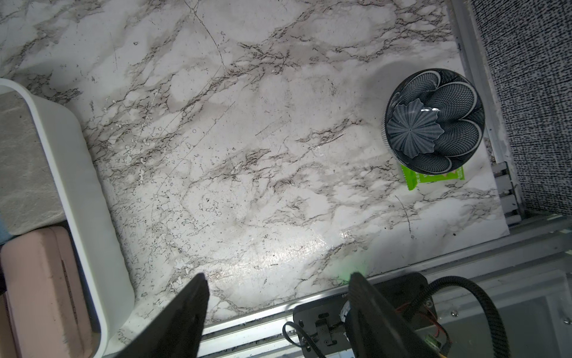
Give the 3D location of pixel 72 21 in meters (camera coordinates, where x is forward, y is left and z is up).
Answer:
(0.316, 0.328, 0.227)

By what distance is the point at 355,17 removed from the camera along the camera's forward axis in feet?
0.967

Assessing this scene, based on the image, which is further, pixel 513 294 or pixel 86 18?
pixel 86 18

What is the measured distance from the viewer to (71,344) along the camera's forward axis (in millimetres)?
249

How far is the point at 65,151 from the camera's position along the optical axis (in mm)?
267

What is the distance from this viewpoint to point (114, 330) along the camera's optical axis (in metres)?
0.271

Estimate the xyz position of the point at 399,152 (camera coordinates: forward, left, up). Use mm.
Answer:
(265, -159, 27)

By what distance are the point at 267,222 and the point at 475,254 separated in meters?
0.309

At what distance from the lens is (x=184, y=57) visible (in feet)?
1.010

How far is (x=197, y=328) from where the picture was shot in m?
0.085

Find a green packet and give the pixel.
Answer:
(433,180)

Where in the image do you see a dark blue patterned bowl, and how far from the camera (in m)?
(433, 121), 0.273 m

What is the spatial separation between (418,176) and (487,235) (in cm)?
13.9

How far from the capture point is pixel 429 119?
0.900 feet

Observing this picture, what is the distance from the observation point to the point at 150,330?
6.4cm

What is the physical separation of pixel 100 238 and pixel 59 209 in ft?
0.193

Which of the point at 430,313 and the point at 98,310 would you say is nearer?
the point at 98,310

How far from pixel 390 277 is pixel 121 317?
393mm
